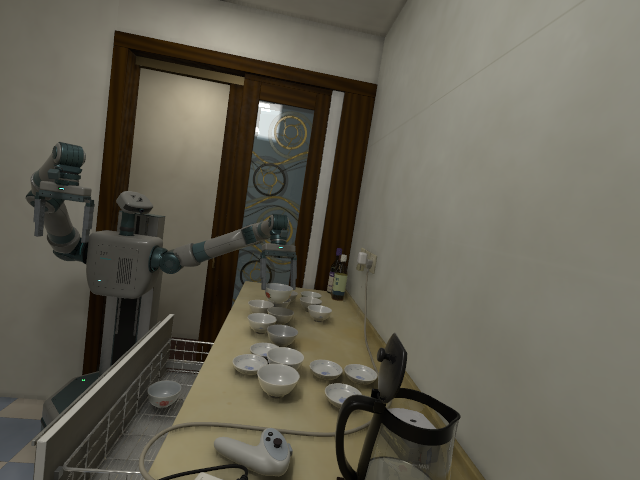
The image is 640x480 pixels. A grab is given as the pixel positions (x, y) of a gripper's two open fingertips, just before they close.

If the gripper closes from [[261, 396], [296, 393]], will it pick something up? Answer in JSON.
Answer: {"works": true}

